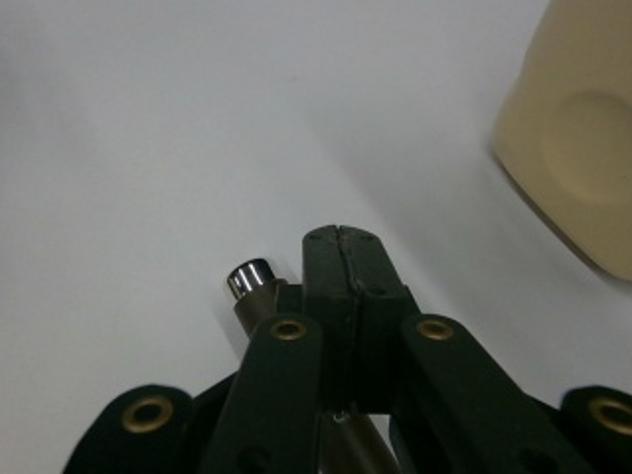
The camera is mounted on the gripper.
Of the spot at pixel x=12, y=350 and the spot at pixel x=484, y=433, which lies nearer to the camera? spot at pixel x=484, y=433
Of the spot at pixel x=194, y=378 and the spot at pixel x=212, y=52, which lies nearer to the camera? spot at pixel x=194, y=378
Of the spot at pixel x=473, y=155 and the spot at pixel x=476, y=40, which lies nearer to the camera? spot at pixel x=473, y=155
Give me the depth of the spot at pixel x=354, y=437. Report lengths in inches. Number only. 3.5
how far away is the spot at pixel x=354, y=437 from the spot at pixel x=476, y=40
Report lengths in inches. Number only. 7.5
What is the direct line distance between the spot at pixel x=12, y=350 and the spot at pixel x=473, y=155 (inches)? Number only. 7.2
